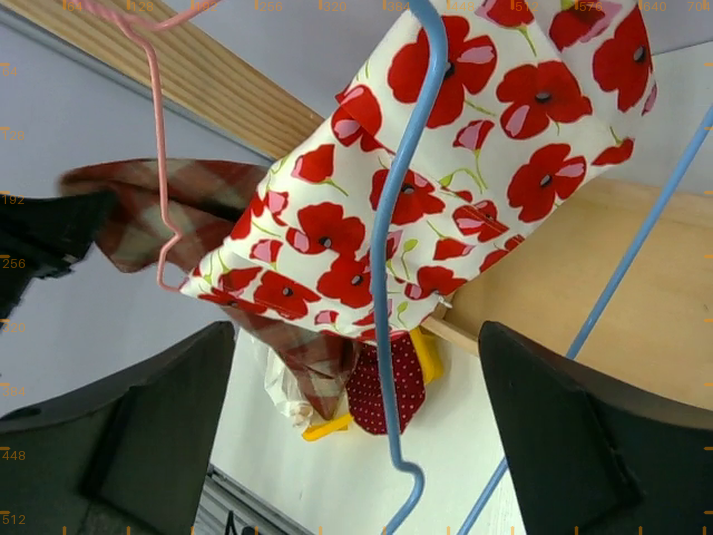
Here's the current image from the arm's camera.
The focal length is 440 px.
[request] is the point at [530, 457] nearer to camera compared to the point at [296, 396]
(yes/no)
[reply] Yes.
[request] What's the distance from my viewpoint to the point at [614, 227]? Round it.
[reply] Approx. 19 inches.
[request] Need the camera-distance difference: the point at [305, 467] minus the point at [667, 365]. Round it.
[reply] Approx. 11 inches.
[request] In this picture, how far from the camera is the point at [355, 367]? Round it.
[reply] Approx. 24 inches.
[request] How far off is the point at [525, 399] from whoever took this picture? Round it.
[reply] Approx. 4 inches.
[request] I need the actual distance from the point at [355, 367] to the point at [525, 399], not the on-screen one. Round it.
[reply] Approx. 20 inches.
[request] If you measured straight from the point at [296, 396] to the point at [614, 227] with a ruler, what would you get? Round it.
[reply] Approx. 19 inches.
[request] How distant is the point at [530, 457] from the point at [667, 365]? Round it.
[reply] Approx. 16 inches.
